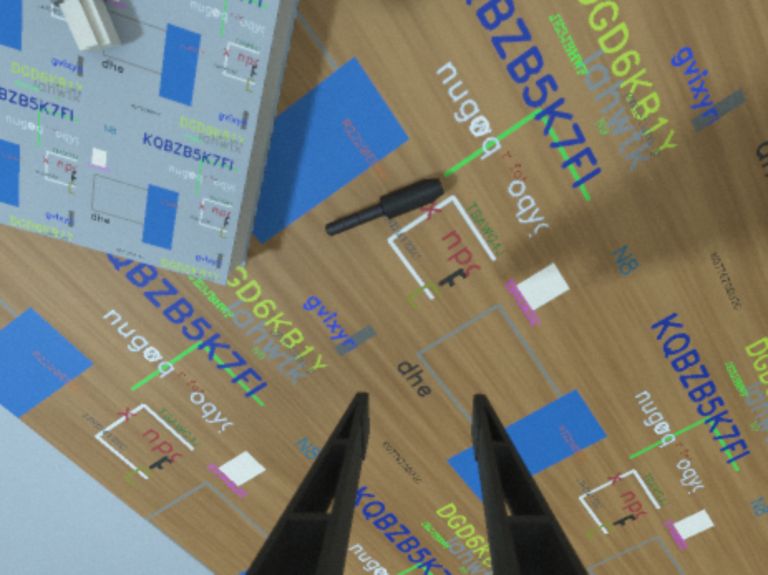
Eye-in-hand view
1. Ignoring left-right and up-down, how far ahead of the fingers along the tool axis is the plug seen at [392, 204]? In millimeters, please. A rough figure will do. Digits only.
72
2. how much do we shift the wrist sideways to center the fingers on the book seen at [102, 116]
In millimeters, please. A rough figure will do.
left 126
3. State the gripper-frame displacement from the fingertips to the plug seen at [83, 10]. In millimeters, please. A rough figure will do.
left 115, up 134 and forward 41
